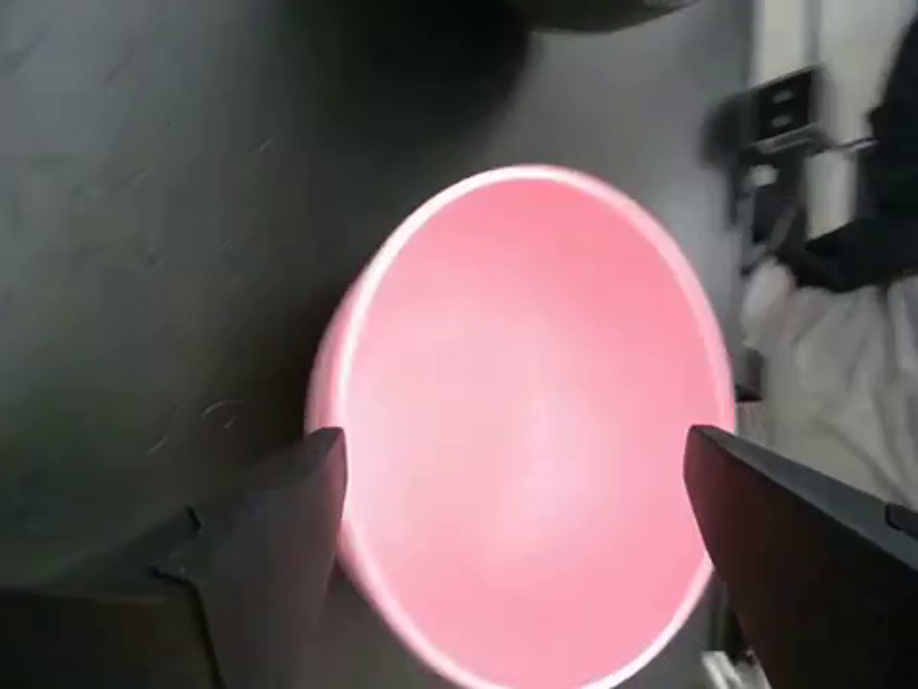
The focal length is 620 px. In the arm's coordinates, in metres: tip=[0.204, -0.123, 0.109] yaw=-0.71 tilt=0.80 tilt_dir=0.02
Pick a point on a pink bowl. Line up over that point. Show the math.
Pink bowl: pixel (521, 366)
Spot straight below the gripper: (282, 454)
Error right in the image ~ 0.084 m
Error up in the image ~ 0.031 m
Image right, in the arm's axes = (cos(yaw), sin(yaw)) = (cos(-0.71), sin(-0.71)) = (0.758, -0.652)
Image up, in the arm's axes = (-sin(yaw), cos(yaw)) = (0.652, 0.758)
Move = error right * image right + error up * image up = 0.084 * (0.758, -0.652) + 0.031 * (0.652, 0.758) = (0.084, -0.031) m
Target = tip + move = (0.204, -0.123) + (0.084, -0.031) = (0.288, -0.154) m
Distance to move = sqrt(0.084**2 + (-0.031)**2) = 0.090 m
Lined up already (within 0.02 m)? 0.090 >= 0.02, so no
